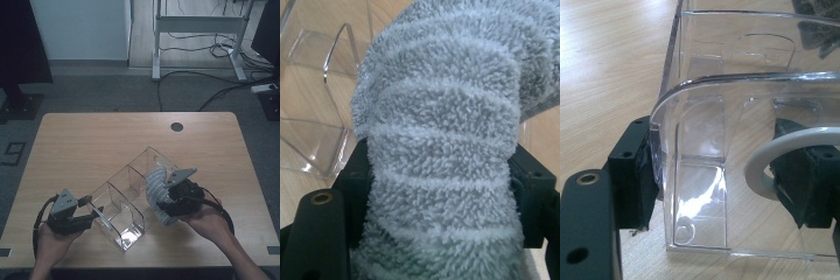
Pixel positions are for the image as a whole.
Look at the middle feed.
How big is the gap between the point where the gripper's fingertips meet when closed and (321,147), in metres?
0.140

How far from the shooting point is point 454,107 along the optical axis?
0.238 feet

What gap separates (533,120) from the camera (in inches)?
9.66

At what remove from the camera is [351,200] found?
0.241 ft

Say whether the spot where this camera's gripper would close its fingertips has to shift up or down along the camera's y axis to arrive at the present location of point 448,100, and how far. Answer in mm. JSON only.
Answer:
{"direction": "up", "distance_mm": 18}

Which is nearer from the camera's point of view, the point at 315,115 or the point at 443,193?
the point at 443,193

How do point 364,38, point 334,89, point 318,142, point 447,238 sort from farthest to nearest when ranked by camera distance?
point 364,38
point 334,89
point 318,142
point 447,238

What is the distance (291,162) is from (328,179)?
0.117 ft

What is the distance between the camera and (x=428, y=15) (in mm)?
81

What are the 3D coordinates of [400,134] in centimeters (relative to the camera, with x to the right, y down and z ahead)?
(-0.6, -0.2, 7.4)

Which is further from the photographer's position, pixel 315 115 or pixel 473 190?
pixel 315 115

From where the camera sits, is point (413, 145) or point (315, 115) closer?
point (413, 145)

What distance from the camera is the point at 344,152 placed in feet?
0.717

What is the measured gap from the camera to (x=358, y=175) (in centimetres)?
7.5

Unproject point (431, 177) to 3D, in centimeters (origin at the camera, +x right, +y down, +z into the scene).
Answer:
(0.3, 1.0, 7.0)

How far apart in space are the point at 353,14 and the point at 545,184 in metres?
0.274

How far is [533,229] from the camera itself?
0.076 meters

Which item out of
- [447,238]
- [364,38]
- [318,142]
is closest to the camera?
[447,238]

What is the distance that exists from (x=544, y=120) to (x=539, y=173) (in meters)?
0.192

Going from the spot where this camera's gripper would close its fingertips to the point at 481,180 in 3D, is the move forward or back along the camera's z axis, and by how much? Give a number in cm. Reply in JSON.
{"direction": "back", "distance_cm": 4.1}

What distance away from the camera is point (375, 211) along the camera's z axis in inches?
2.88

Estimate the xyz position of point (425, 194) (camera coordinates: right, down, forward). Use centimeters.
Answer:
(0.1, 1.5, 6.9)

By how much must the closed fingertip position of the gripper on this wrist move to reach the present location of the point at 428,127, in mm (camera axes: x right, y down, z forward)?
(-3, -10, -40)

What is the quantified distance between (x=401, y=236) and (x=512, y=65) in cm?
5.9

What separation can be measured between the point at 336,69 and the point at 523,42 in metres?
0.209

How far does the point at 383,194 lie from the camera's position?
0.240ft
